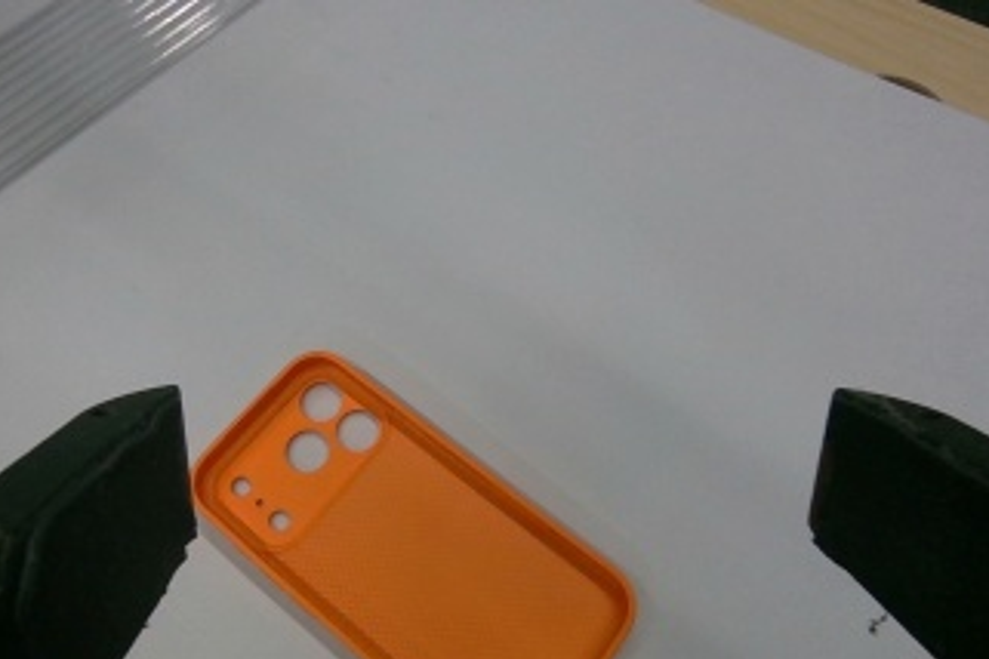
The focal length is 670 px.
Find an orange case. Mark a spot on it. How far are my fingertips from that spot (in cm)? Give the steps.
Where the fingertips would meet: pixel (492, 407), depth ≈ 11.2 cm
Orange case: pixel (469, 598), depth ≈ 22.8 cm
Forward = object depth − fingertip depth = 22.8 − 11.2 = 11.6 cm
Right of the fingertips ≈ 0.2 cm
Down from the fingertips ≈ 7.2 cm
Distance = √(forward² + right² + down²) = √(11.6² + 0.2² + 7.2²) = 13.7 cm
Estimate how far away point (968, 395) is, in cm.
24.9
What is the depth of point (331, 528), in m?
0.240
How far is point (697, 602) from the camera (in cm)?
22.5
